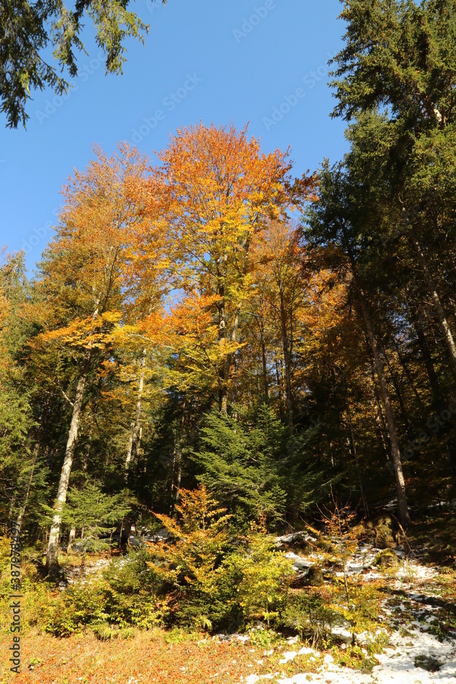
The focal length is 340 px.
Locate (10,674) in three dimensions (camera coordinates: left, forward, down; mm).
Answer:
(4187, 6555, 6405)

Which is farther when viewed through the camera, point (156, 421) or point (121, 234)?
point (156, 421)

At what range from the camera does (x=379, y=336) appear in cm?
1382

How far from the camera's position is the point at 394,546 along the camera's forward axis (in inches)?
391

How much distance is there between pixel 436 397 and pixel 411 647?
31.4ft

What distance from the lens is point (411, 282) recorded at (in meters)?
12.0

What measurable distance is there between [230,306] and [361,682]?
9.53 metres

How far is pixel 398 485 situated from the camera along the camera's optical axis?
10.2m

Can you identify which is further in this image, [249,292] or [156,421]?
[156,421]

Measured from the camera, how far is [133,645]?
7066mm

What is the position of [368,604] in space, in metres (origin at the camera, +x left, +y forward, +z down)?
(-2.59, 6.30, 4.85)

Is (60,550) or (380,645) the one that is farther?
(60,550)

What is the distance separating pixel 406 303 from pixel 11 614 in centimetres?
1546

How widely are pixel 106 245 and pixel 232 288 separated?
5457 mm

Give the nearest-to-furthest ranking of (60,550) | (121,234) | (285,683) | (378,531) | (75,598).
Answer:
(285,683)
(75,598)
(378,531)
(121,234)
(60,550)

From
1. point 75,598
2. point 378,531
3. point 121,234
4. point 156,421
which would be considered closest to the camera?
point 75,598

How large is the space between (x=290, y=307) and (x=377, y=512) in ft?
28.8

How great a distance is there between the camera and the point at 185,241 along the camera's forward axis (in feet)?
36.2

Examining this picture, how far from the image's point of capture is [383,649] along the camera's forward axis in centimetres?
596

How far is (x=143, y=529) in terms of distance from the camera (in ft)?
42.2

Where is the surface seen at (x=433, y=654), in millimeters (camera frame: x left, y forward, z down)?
(-3365, 5566, 5104)

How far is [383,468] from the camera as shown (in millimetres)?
14875

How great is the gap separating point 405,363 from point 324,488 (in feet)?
26.8
